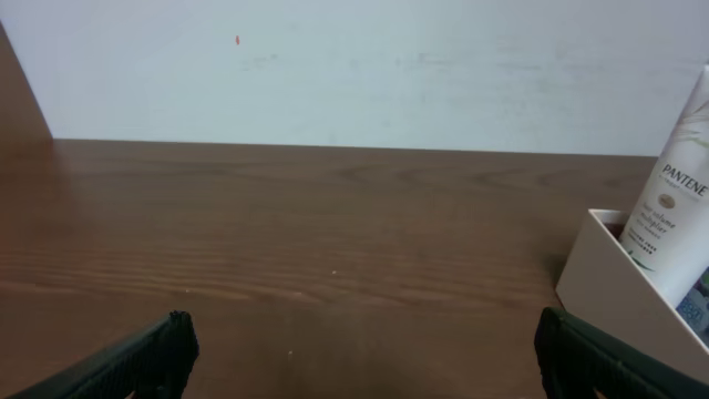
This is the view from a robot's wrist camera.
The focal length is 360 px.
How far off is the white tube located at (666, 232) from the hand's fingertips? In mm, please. ~244 millimetres.
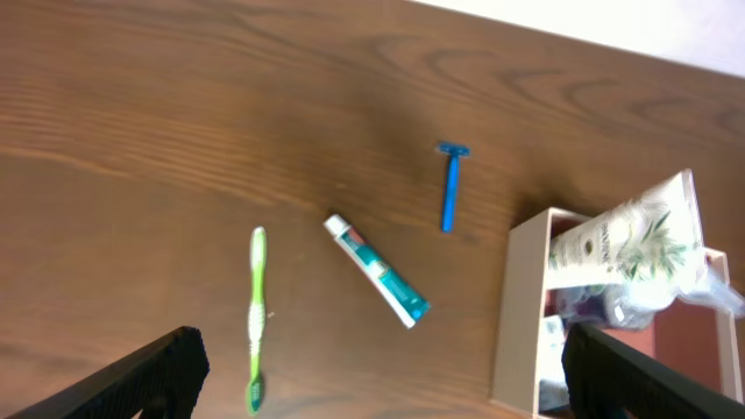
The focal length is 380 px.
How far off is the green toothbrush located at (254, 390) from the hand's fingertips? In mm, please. ~326 millimetres.
